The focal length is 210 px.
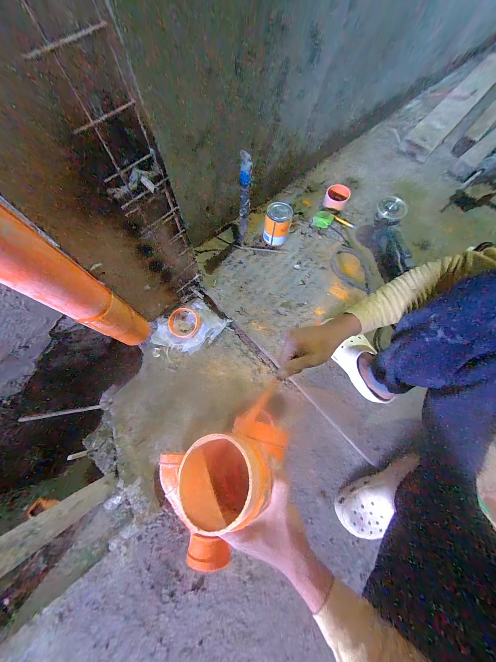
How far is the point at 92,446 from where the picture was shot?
58.7 centimetres

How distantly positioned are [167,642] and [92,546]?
26.5 cm

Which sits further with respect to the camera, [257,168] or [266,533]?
[257,168]

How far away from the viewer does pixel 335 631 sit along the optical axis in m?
0.211

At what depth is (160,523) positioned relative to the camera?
0.507m

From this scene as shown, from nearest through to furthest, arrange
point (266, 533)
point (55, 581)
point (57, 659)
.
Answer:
point (266, 533)
point (57, 659)
point (55, 581)

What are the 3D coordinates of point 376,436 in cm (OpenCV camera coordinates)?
(33.2, 27.2, 55.0)

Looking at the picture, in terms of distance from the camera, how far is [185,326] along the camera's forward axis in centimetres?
65.8

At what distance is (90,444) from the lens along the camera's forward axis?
0.588m

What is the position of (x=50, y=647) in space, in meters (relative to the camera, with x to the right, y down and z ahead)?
(-0.421, 0.673, 0.454)

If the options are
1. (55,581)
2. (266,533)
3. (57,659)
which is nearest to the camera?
(266,533)

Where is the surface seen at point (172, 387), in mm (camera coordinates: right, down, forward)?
(-220, 164, 622)

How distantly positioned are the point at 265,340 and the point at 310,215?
0.462 meters

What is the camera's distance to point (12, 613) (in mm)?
490

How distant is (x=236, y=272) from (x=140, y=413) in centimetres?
50.7

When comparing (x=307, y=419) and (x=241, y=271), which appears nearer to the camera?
(x=307, y=419)

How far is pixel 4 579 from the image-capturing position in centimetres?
49.6

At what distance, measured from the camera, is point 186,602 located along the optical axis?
1.533ft

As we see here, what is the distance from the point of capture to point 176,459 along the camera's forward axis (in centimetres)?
47.3

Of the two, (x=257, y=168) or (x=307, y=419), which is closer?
(x=257, y=168)

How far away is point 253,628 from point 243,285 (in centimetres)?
82.3

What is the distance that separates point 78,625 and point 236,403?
0.569 m

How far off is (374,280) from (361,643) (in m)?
0.776
